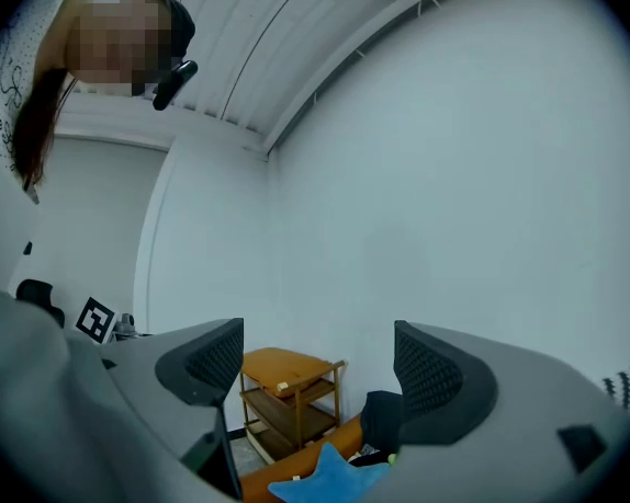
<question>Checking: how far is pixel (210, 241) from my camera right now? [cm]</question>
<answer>110.9 cm</answer>
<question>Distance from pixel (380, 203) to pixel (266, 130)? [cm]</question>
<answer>163.2 cm</answer>
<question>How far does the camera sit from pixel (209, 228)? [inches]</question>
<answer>44.2 in</answer>
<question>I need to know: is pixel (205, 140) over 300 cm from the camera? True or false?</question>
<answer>false</answer>
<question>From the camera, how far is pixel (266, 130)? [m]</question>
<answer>1.555 m</answer>
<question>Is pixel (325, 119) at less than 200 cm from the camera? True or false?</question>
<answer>true</answer>
